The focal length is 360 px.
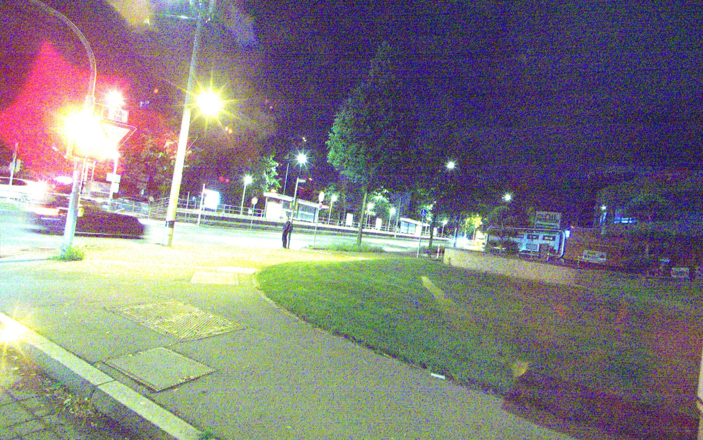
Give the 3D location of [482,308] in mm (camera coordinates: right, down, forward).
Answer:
(2033, 1187, 5682)

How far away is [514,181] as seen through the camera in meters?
60.0

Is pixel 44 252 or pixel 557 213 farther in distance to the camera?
pixel 557 213

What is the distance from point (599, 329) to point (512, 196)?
193 feet

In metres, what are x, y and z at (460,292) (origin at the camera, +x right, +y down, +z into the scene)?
(1.88, 1.04, 6.32)

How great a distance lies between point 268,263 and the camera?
11338 millimetres

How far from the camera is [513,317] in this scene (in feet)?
17.7

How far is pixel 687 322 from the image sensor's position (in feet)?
18.4

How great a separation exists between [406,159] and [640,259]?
14875mm

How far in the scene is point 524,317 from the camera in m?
5.37

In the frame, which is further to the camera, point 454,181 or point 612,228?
point 612,228

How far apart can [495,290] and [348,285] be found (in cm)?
268

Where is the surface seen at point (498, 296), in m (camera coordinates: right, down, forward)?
(2.47, 1.08, 6.12)

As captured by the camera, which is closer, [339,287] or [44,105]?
[339,287]

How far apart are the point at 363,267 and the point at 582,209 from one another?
197 ft

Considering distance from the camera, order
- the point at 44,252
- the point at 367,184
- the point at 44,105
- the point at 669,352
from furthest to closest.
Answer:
1. the point at 44,105
2. the point at 367,184
3. the point at 44,252
4. the point at 669,352

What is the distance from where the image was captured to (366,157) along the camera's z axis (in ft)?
75.1

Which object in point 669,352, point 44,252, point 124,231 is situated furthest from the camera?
point 124,231

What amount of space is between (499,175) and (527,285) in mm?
59373

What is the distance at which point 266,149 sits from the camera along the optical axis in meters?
57.8

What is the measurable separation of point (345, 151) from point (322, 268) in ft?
52.2

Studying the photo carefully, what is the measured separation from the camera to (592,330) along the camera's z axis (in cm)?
503

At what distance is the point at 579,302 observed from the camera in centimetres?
603
